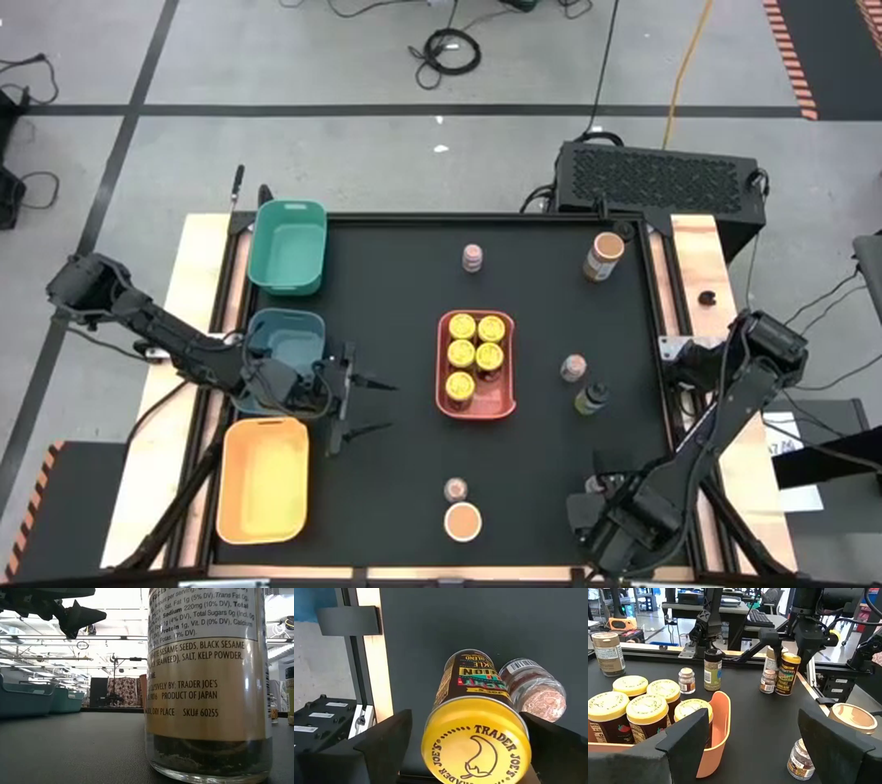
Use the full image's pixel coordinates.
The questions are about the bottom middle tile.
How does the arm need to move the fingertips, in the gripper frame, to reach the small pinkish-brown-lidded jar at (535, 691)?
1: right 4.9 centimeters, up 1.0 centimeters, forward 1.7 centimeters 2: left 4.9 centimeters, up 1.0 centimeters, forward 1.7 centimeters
1
